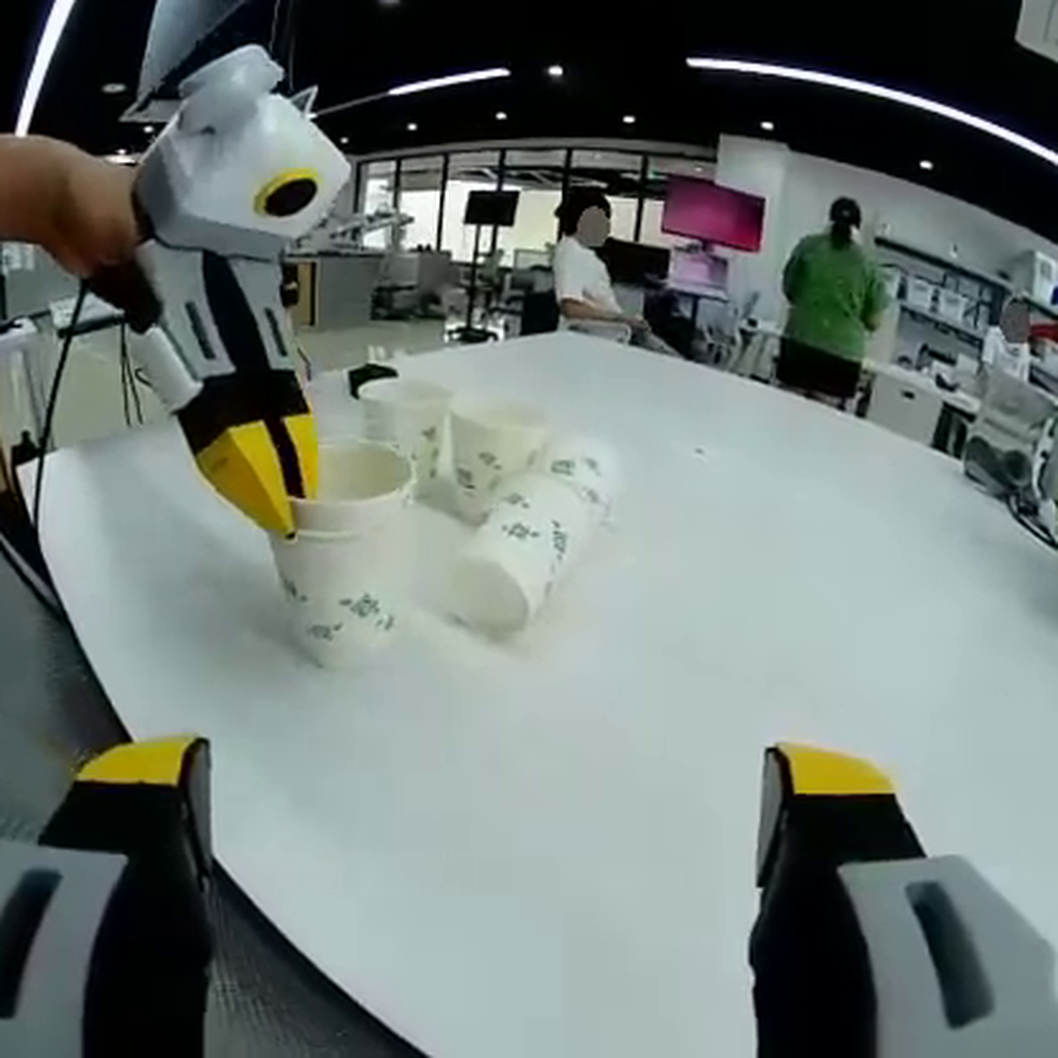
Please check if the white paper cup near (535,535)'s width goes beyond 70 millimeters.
no
